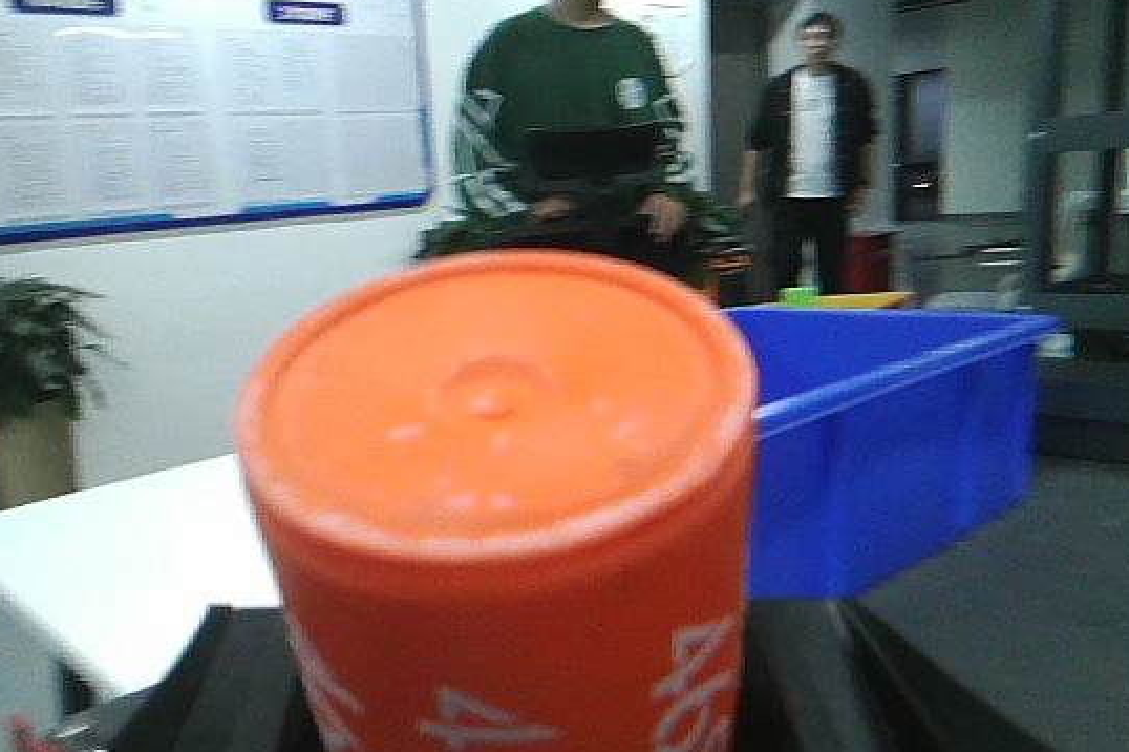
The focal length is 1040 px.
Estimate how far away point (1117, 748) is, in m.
0.581
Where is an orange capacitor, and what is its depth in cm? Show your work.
Position in the image: (498, 448)
Opposite edges: (282, 588), (741, 588)
Size in pixels = 741 − 282 = 459 px
Real size ≈ 3.7 cm
Distance from the camera = focal length × real size ÷ size in pixels = 1040 × 3.7 ÷ 459 = 8.4 cm
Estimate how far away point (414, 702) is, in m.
0.081
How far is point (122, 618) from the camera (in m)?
0.916
